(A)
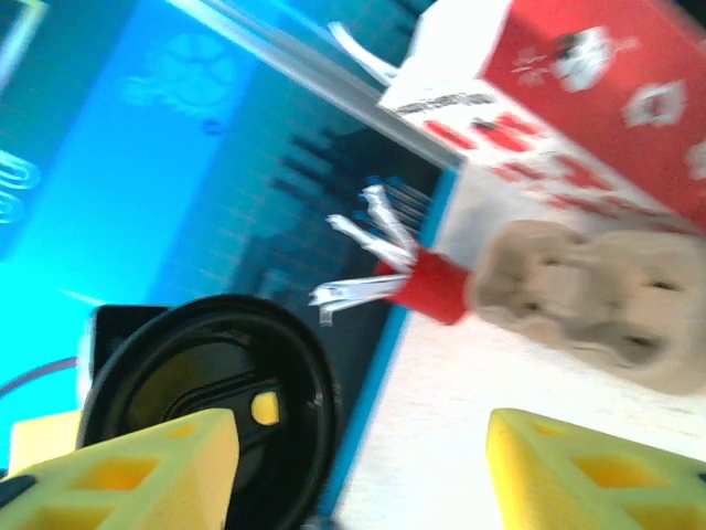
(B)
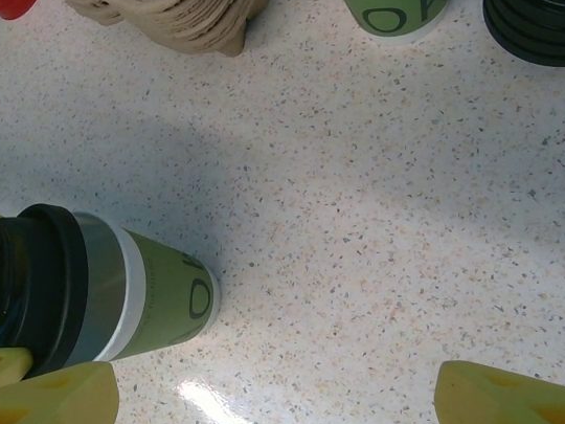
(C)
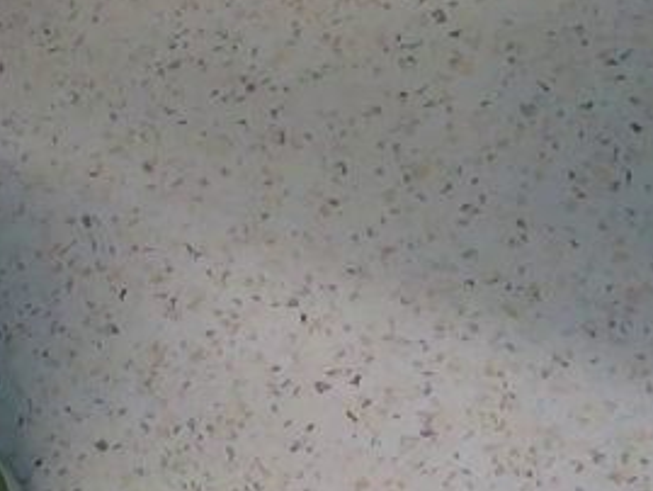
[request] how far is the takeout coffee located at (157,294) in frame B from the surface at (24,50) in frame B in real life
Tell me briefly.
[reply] Around 41.7cm, point to point.
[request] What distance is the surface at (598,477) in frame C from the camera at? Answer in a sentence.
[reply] Its depth is about 24.8cm.
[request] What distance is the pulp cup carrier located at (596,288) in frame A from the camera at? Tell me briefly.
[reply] Depth: 34.6cm.
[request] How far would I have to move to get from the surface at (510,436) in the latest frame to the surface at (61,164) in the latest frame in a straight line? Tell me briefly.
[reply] approx 16.8cm
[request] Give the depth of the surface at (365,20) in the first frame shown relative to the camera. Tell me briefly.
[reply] 62.8cm.
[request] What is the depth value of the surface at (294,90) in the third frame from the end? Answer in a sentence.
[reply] It's 76.4cm away.
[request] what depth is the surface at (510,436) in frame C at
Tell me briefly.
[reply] 25.6cm.
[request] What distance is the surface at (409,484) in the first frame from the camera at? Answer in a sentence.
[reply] It's 57.7cm away.
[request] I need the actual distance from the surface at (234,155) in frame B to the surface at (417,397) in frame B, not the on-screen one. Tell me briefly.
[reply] ~21.0cm
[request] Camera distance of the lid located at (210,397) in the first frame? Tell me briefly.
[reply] Approximately 15.1cm.
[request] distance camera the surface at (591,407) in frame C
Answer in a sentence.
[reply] The camera is 25.4cm from the surface at (591,407) in frame C.
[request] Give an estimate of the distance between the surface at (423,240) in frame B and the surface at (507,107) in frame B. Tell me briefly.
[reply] Estimated: 9.5cm.
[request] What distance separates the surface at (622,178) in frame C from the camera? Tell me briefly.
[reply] Estimated at 27.0cm.
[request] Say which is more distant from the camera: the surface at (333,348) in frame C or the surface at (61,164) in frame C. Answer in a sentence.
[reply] That's the surface at (61,164) in frame C.
